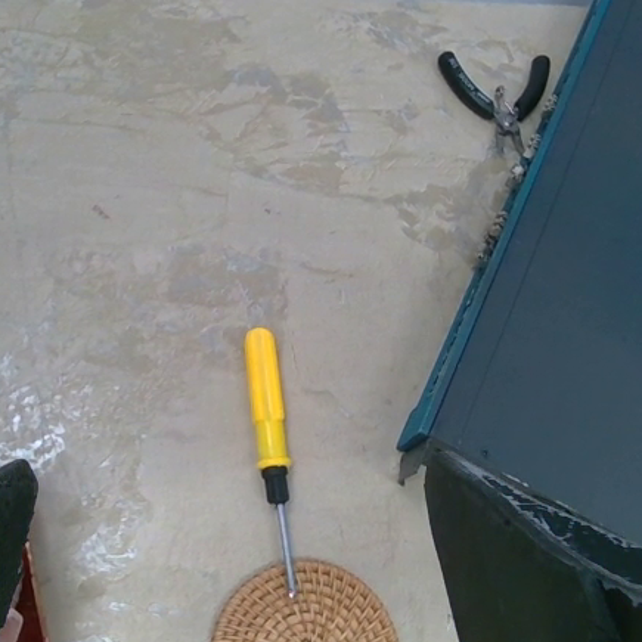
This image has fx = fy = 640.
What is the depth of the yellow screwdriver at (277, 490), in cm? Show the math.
Actual size ~ 14.6 cm
Edge pixels: (257, 328), (290, 596)
Apparent size = sqrt((290 - 257)**2 + (596 - 328)**2) = 270 px
Distance from the camera = focal length * actual size / apparent size = 640 * 14.6 / 270 = 34.6 cm
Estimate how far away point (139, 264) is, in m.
0.39
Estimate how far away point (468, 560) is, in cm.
11.9
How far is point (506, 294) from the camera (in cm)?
35.6
